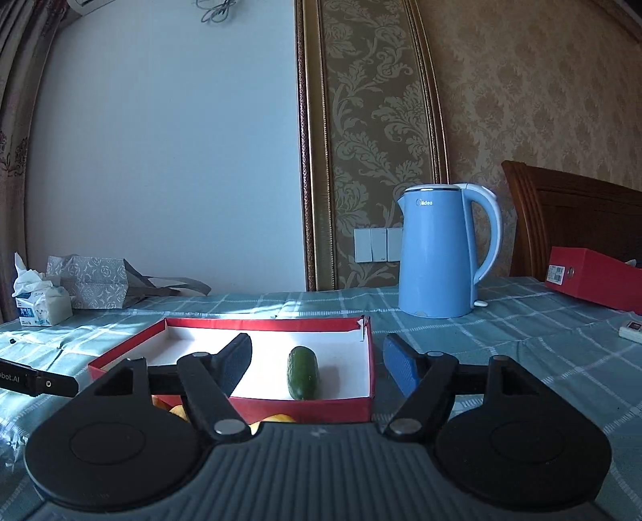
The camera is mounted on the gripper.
How far into the scene is the point at (529, 289), counting from the camera? -> 0.580 m
How far away does the point at (70, 163) sit from the point where this was shot? -> 0.813 m
Does the point at (137, 169) or the point at (311, 431) sit farther from the camera? -> the point at (137, 169)
how far between the point at (493, 365) and the point at (137, 169) -> 1.046 m
Depth to the point at (199, 267), please. -> 0.847 m
